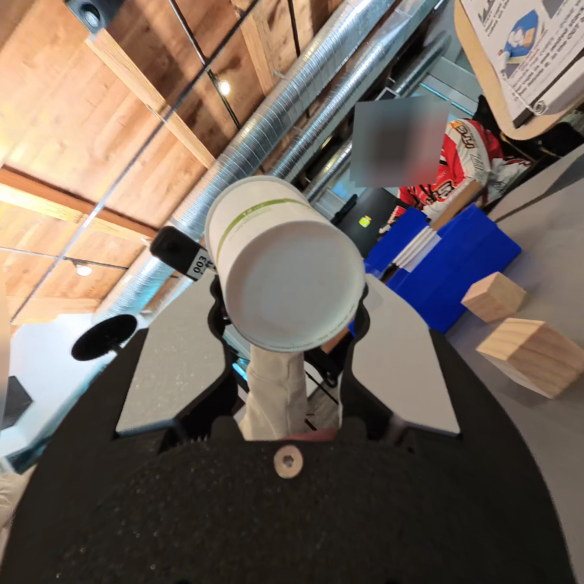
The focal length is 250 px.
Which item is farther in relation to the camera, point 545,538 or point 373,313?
point 373,313

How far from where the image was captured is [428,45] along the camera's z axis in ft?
14.929

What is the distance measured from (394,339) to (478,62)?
45.7 centimetres

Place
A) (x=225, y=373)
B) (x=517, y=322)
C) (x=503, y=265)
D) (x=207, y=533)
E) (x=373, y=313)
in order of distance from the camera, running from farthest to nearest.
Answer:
(x=503, y=265) → (x=517, y=322) → (x=373, y=313) → (x=225, y=373) → (x=207, y=533)

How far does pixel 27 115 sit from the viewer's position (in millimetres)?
1716

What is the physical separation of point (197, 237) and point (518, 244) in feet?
10.606

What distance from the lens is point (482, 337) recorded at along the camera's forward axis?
0.967 feet

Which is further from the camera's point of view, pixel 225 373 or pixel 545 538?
pixel 225 373

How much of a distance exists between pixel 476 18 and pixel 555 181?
0.351m

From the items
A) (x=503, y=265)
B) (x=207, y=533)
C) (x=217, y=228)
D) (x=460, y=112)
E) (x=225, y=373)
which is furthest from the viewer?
(x=460, y=112)

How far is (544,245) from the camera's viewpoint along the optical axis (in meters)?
0.336

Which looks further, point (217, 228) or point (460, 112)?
point (460, 112)

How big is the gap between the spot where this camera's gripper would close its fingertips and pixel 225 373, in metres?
0.082

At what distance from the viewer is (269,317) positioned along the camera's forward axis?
0.359ft

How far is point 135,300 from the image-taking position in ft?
10.379

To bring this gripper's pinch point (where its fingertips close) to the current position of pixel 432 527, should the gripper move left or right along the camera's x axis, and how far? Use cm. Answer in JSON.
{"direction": "right", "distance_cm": 2.4}

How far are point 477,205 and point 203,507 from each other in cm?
111.3

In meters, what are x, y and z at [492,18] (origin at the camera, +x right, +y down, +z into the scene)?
(0.235, -0.321, 0.287)

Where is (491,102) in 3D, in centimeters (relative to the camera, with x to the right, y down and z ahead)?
(26.5, -25.2, 32.6)

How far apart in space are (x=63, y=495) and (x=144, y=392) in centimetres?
2.3

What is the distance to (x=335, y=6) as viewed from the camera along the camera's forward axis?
117.60 inches

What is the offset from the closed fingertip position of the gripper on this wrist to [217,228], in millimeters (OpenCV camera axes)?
(-41, -26, -7)

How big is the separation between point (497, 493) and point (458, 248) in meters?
0.414

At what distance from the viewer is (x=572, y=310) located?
21.4 cm

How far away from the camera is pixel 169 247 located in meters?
0.307

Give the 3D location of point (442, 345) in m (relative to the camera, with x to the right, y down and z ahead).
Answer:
(0.050, 0.018, 0.082)

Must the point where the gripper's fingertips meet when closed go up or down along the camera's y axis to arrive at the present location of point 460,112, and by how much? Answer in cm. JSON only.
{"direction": "up", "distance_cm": 349.9}
